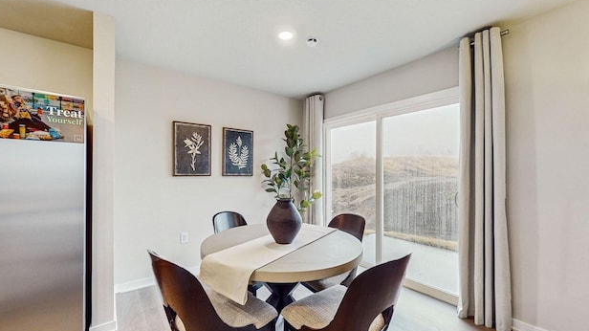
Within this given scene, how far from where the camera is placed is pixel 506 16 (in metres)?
1.97

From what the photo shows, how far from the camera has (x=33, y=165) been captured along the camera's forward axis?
1664mm

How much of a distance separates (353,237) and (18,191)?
2.11 meters

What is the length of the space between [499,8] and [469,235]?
1719 millimetres

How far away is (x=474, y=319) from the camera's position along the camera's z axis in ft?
7.12

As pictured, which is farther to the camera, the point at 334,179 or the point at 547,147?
the point at 334,179

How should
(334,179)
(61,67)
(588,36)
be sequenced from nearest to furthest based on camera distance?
(588,36), (61,67), (334,179)

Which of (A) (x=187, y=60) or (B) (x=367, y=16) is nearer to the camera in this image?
(B) (x=367, y=16)

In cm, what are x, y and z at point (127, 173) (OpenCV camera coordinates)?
(-170, 8, 283)

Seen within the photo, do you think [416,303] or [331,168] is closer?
[416,303]

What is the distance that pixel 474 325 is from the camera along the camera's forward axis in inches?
84.3

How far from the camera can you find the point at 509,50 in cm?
209

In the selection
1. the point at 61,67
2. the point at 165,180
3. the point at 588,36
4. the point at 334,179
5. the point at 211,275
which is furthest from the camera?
the point at 334,179

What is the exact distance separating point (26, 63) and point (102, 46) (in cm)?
88

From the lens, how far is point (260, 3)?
1.87 meters

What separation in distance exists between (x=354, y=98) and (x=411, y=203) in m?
1.48

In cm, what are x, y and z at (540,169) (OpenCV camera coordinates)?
(176, 3, 194)

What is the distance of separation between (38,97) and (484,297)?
338 cm

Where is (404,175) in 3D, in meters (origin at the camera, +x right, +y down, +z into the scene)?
(1.19, 0.11, 2.94)

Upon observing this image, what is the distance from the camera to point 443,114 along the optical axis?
262 centimetres

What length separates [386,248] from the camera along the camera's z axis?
3130 millimetres

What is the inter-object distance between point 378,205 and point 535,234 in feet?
4.73

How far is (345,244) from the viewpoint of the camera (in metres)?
1.81
